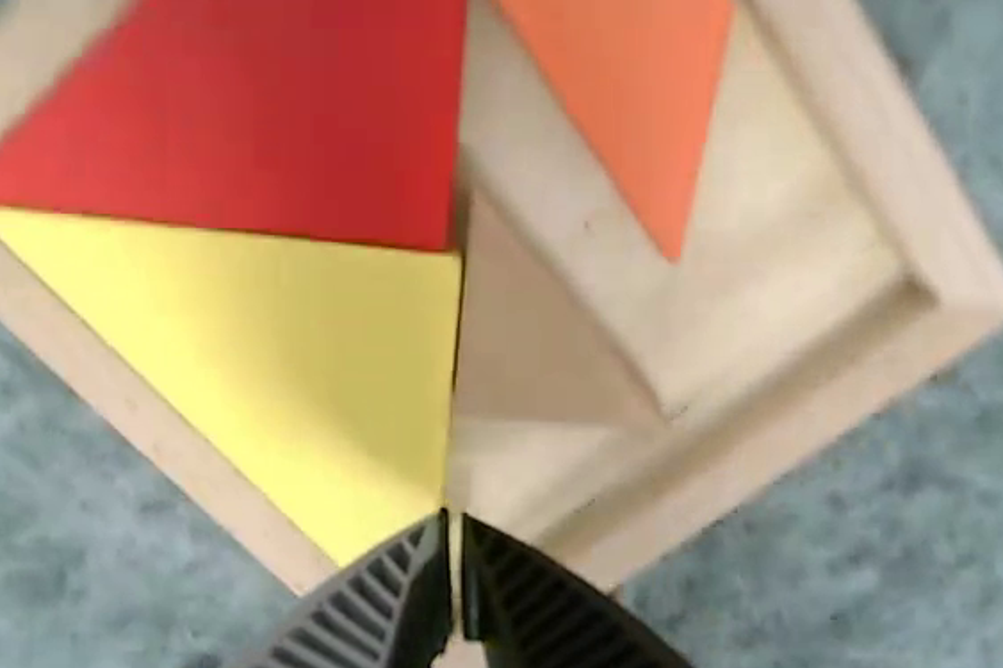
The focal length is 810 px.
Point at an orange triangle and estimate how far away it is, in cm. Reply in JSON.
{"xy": [636, 88], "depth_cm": 10.0}
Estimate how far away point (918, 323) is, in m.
0.119
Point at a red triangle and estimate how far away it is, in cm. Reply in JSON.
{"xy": [255, 107], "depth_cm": 10.2}
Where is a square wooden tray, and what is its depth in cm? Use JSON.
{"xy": [895, 232], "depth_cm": 11.1}
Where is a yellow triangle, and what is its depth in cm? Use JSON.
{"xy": [289, 355], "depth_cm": 11.7}
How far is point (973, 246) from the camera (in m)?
0.112
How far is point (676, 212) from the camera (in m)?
0.108
